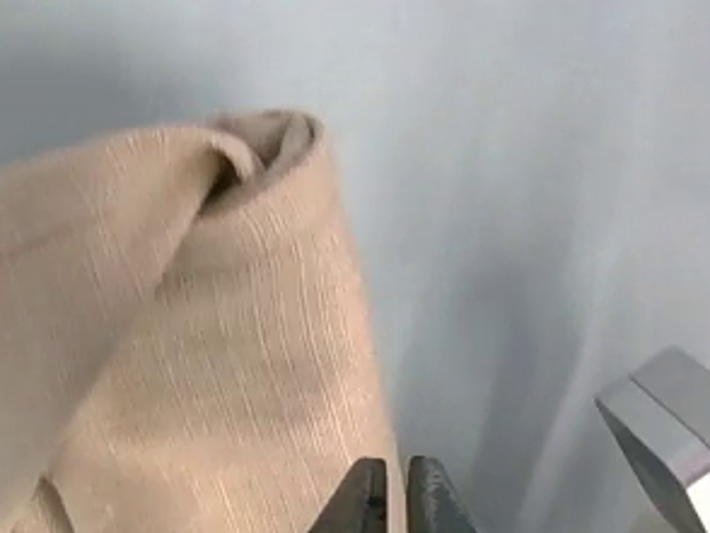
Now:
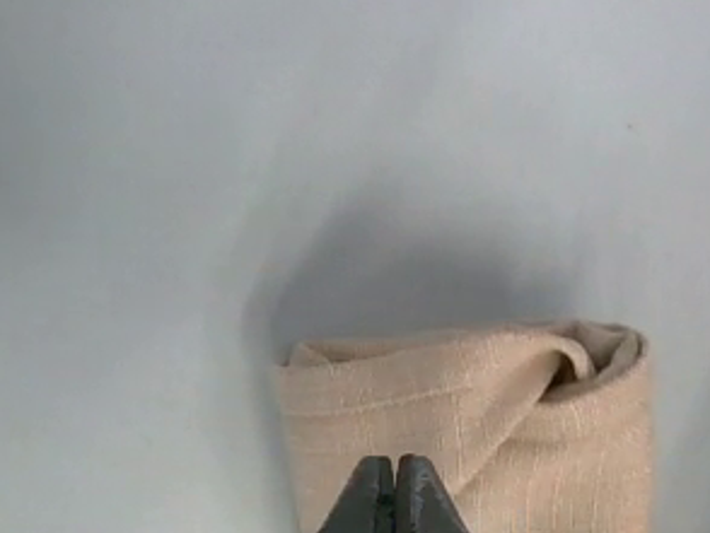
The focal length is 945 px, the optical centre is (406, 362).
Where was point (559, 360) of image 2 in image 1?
[214, 162]
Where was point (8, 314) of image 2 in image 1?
out of view
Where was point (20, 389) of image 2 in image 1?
out of view
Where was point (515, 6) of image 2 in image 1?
out of view
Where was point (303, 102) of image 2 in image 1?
out of view
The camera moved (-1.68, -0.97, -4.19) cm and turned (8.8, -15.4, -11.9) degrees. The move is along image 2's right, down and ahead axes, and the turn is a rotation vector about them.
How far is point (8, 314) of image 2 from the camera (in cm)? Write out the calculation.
Match in image 1: out of view, so can't triangulate
Depth by eye ≈ 18.3 cm
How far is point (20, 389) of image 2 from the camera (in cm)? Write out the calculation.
Match in image 1: out of view, so can't triangulate
Depth by eye ≈ 18.6 cm
